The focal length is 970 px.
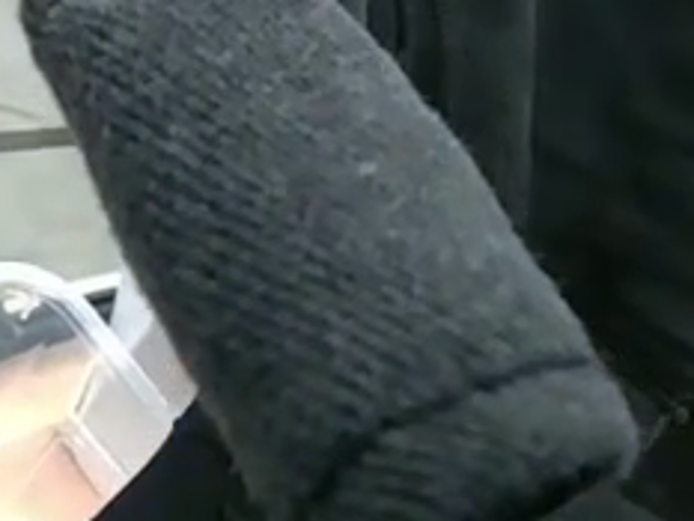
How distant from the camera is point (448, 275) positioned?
2.99 inches

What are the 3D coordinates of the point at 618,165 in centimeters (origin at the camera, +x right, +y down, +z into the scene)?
(5.1, -1.9, 19.1)

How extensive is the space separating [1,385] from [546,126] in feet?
1.499

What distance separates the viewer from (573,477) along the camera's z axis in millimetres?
70

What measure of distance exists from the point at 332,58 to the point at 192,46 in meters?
0.012

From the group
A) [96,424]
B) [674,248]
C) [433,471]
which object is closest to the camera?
[433,471]

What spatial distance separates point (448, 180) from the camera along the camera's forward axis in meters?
0.082

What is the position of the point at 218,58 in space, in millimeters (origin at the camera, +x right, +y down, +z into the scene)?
(-11, -17, 80)

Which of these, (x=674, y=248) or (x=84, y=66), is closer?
(x=84, y=66)

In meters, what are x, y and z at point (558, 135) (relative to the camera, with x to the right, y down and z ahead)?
(0.040, -0.025, 0.191)

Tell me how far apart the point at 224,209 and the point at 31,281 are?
35.9cm

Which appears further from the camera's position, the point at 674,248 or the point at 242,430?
the point at 674,248

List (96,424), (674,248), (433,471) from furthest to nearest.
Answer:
(96,424)
(674,248)
(433,471)

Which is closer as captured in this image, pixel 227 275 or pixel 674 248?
pixel 227 275

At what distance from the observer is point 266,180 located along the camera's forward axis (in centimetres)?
7.7

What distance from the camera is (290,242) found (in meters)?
0.075

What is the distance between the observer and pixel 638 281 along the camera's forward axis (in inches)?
7.51

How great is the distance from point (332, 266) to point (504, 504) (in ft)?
0.070

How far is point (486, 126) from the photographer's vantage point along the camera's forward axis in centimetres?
17.0

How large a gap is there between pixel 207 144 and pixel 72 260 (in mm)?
2144

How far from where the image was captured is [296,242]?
7.5 centimetres

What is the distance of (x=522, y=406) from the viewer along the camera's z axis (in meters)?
0.071
